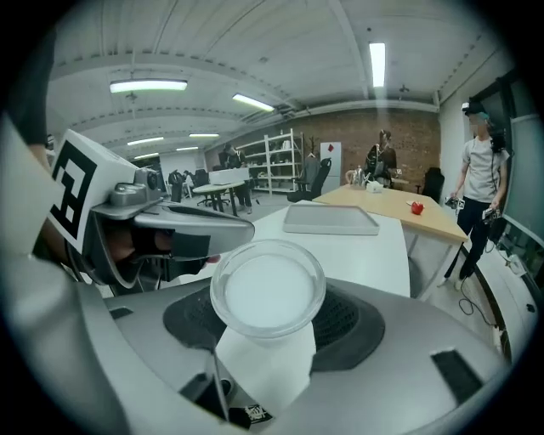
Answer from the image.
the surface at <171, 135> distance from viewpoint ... 374.3 centimetres
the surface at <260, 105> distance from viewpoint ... 244.1 centimetres
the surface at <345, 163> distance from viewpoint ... 316.8 centimetres
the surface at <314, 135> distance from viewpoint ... 339.7 centimetres
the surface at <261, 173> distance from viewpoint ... 459.9 centimetres
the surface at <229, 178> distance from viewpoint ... 218.8 centimetres
